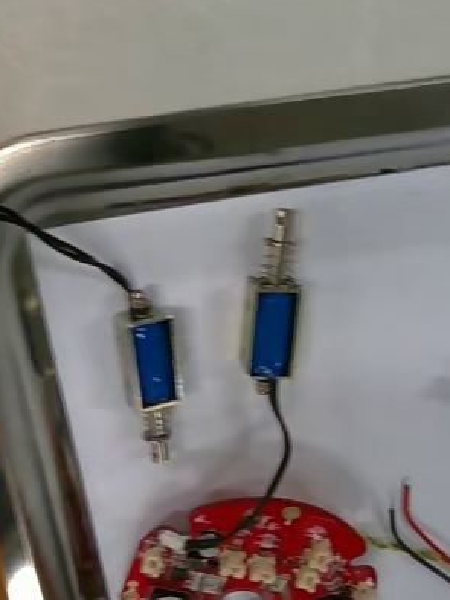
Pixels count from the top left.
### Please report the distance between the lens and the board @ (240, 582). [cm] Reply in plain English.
The distance between the lens and the board @ (240, 582) is 21.2 cm.

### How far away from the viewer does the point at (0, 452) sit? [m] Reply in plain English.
The range from the camera to the point at (0, 452) is 0.165 m.

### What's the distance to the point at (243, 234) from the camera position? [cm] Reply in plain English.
The distance from the camera to the point at (243, 234) is 18.8 cm.

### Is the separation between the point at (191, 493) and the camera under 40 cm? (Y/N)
Y

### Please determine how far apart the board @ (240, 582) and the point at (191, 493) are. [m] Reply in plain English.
Between the board @ (240, 582) and the point at (191, 493), the distance is 0.038 m.

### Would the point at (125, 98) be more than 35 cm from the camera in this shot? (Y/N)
N

